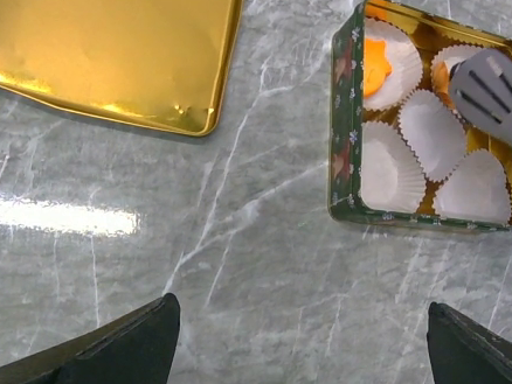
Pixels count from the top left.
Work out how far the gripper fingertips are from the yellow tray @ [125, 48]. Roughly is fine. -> approx. 11 inches
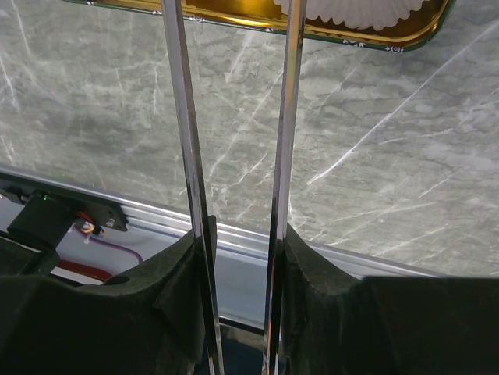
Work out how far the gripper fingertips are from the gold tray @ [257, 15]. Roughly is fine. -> approx. 4 inches
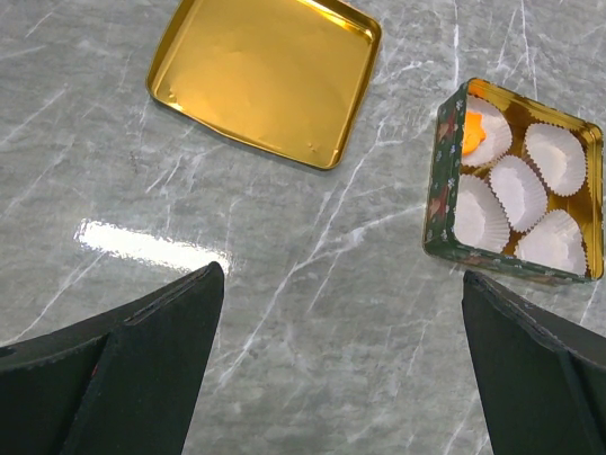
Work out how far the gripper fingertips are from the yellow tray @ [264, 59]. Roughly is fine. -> approx. 13 inches
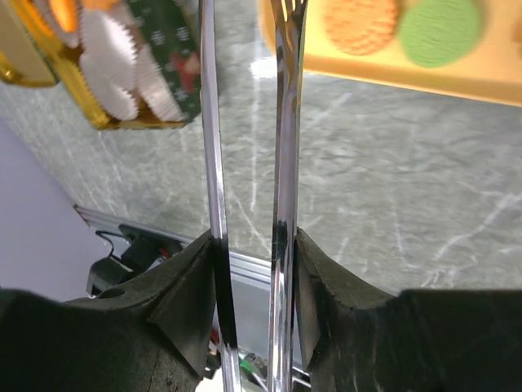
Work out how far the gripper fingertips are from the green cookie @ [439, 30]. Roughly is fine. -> approx. 6 inches
